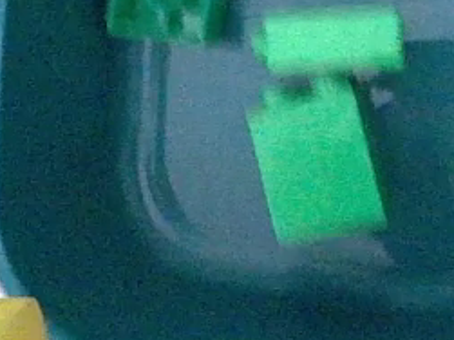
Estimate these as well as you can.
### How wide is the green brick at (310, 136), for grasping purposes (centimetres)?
About 3.1 cm across.

